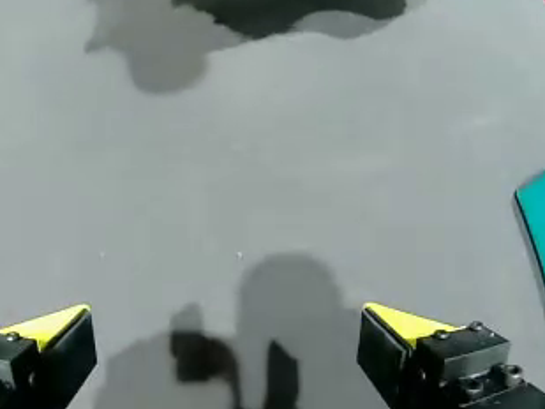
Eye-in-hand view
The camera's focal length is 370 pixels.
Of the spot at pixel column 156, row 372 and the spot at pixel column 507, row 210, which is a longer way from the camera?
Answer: the spot at pixel column 507, row 210
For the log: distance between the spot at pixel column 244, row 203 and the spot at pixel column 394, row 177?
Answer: about 124mm
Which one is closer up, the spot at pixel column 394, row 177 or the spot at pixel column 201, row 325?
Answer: the spot at pixel column 201, row 325
